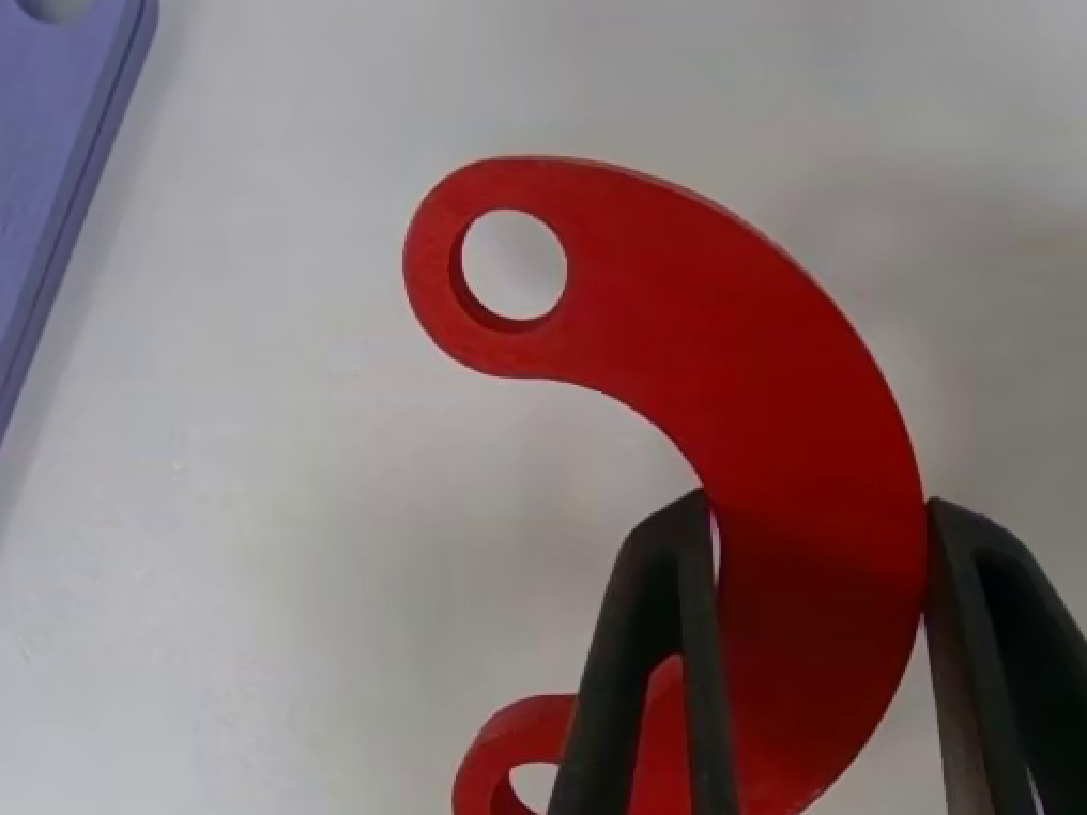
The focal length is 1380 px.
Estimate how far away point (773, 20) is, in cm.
17.0
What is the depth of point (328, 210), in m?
0.17
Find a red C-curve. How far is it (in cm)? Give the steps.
Pixel: (739, 403)
Edge pixels: (531, 158), (883, 715)
Size in the image = √((883 - 531)² + (715 - 158)²) = 659 px
Actual size ≈ 5.9 cm
Depth = focal length · actual size / size in the image = 1380 · 5.9 / 659 = 12.4 cm
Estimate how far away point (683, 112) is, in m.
0.17
